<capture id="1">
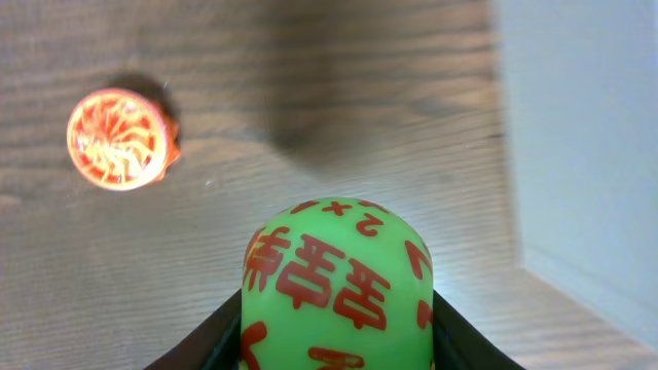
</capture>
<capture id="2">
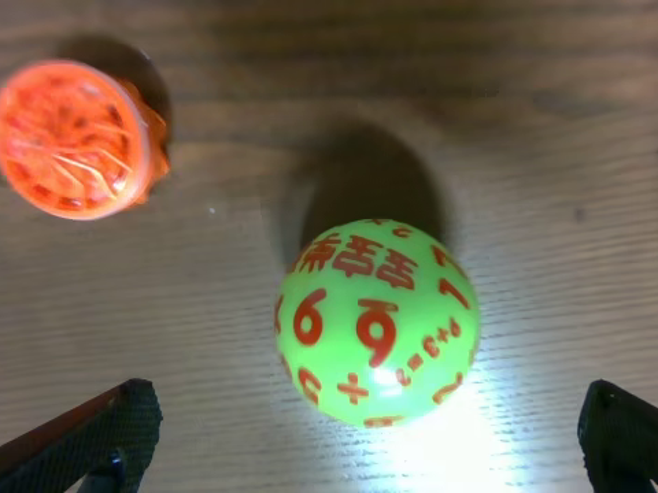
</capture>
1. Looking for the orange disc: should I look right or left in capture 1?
left
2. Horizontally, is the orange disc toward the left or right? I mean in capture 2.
left
